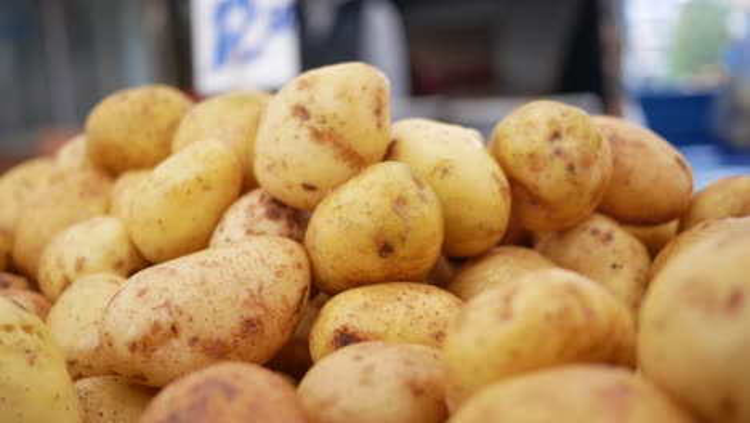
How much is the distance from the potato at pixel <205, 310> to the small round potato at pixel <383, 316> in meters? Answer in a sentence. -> In the real scene, the potato at pixel <205, 310> and the small round potato at pixel <383, 316> are separated by 0.081 metres, point to point.
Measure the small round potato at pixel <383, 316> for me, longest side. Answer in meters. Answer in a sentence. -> Measured end to end, the small round potato at pixel <383, 316> is approximately 0.072 metres.
